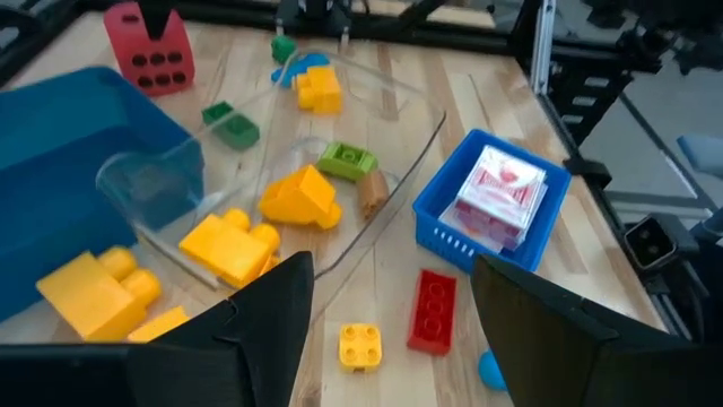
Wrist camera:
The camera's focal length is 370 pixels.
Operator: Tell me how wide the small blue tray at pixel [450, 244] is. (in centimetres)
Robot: 11.4 cm
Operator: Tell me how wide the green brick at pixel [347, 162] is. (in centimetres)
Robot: 3.7 cm
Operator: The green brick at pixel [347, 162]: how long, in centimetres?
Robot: 5.7 cm
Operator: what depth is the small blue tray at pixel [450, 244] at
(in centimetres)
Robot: 33.5 cm
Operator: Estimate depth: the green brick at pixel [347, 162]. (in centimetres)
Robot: 39.4 cm
